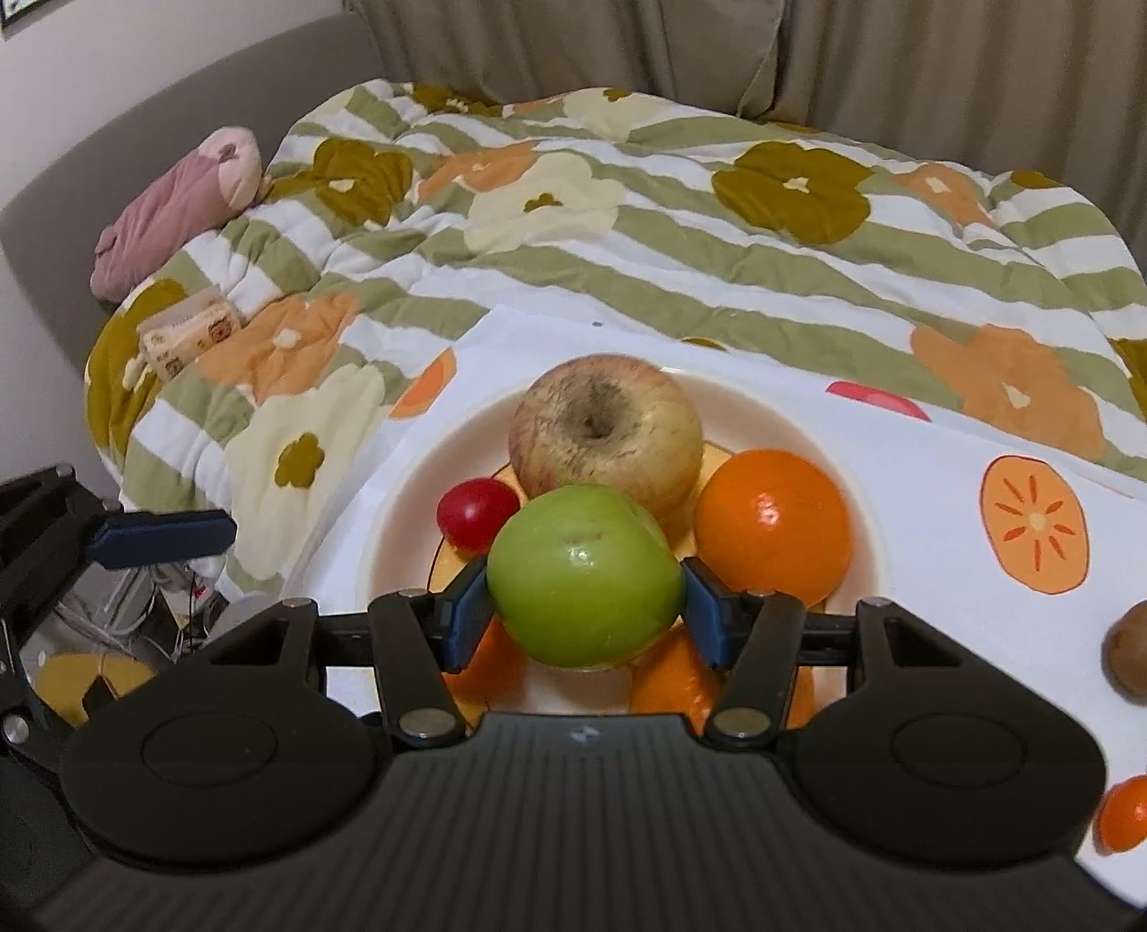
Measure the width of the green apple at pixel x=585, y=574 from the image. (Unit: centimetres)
Just about 4.4 cm.
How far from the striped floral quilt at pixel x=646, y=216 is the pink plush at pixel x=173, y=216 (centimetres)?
80.2 cm
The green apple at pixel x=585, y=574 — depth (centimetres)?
I'd say 11.3 cm.
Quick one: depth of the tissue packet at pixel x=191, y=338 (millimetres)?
597 mm, roughly.
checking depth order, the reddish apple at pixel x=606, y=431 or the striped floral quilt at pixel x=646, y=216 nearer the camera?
The reddish apple is in front.
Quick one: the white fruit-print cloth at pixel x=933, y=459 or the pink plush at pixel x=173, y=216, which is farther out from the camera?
The pink plush is deeper.
